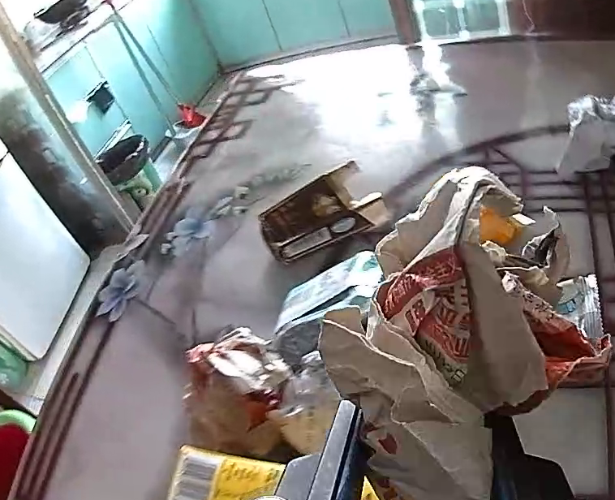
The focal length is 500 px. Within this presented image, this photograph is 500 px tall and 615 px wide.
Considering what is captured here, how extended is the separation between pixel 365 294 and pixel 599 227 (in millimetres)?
181

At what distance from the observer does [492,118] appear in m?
0.420

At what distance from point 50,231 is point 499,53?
1746 millimetres

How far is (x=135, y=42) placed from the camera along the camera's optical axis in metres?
2.010

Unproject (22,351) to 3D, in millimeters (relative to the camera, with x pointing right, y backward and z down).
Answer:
(-1091, -1634, 345)

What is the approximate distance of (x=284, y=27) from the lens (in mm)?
2577

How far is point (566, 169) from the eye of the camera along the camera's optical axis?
0.334 metres

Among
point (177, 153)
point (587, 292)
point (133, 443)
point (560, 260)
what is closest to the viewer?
point (560, 260)

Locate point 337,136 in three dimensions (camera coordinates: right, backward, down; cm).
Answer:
(2.7, -48.2, -11.1)

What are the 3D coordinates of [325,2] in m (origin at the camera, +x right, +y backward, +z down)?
(0.040, -2.405, -1.296)

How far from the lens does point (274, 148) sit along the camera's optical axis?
51.0 centimetres

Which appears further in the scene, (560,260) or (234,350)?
(234,350)

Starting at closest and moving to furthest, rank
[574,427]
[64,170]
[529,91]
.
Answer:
1. [574,427]
2. [529,91]
3. [64,170]

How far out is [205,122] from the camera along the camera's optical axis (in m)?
0.615

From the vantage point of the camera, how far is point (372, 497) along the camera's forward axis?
0.179 m

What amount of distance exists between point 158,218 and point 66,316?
1547mm

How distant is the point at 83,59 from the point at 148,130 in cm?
49.0

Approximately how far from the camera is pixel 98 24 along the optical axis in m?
1.926

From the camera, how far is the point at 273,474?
0.202 meters

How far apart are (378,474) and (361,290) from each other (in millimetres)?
142

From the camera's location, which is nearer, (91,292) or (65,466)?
(65,466)

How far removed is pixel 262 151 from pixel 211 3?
8.054 ft

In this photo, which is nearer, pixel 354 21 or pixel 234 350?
pixel 234 350
